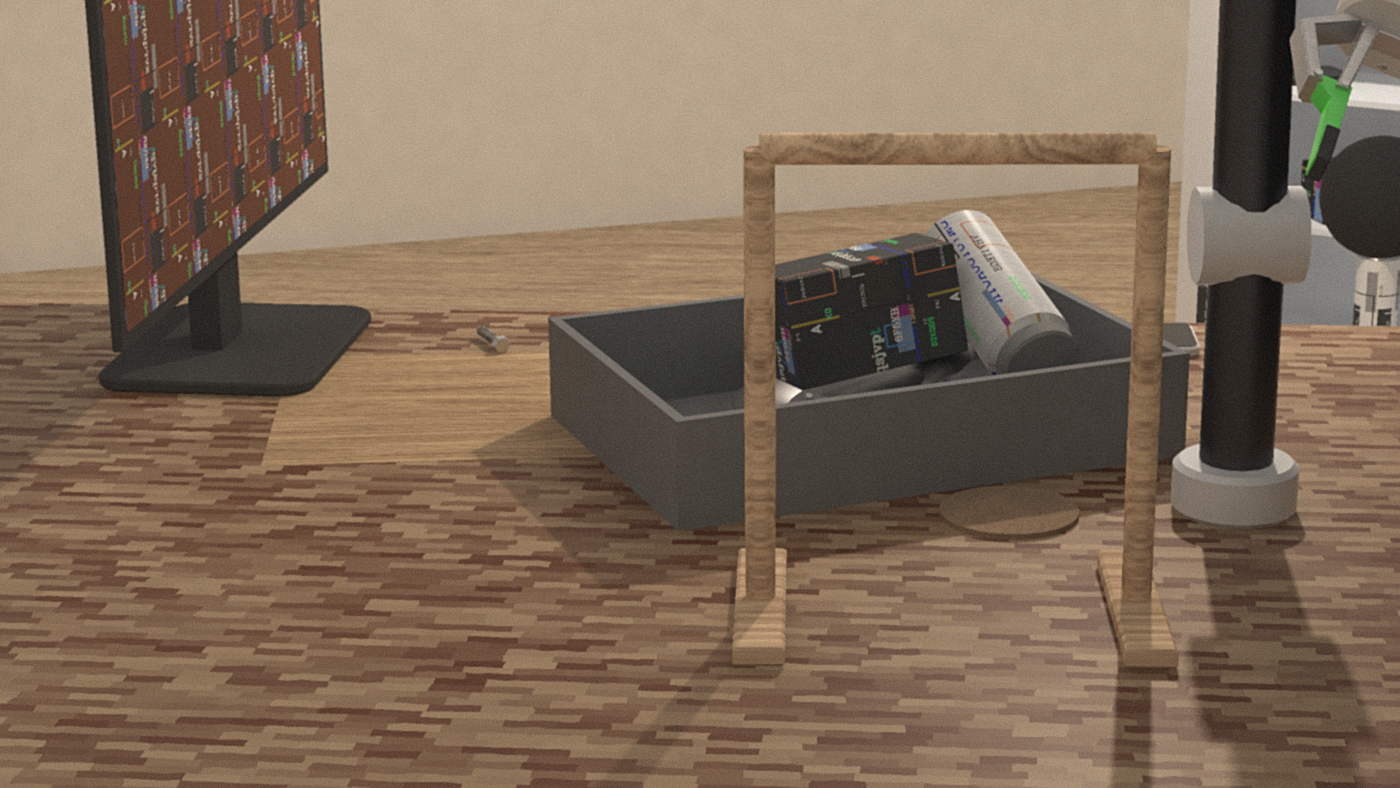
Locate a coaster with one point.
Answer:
[1009,512]

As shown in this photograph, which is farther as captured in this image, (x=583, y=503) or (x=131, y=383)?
(x=131, y=383)

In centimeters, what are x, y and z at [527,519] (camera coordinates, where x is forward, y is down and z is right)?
(179.6, 8.3, -11.4)

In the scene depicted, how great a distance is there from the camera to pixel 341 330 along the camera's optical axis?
2183 mm

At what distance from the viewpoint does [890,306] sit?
6.258 feet

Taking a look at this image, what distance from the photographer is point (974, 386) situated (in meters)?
1.823

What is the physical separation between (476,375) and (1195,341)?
0.563 meters

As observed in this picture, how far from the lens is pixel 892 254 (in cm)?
190.9

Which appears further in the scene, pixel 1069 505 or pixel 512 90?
pixel 512 90

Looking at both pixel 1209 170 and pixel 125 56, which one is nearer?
pixel 125 56

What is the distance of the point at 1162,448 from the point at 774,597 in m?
0.392

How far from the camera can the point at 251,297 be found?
16.164ft

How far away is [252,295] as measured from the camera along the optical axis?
4.939 meters

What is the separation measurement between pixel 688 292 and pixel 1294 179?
1.624 metres

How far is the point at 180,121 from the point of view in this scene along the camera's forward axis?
1983mm

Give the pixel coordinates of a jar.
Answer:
(1003,300)

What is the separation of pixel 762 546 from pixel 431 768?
0.273 m

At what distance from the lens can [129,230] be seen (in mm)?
1880

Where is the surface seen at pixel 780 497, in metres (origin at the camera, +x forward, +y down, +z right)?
(1.792, 0.068, 0.053)
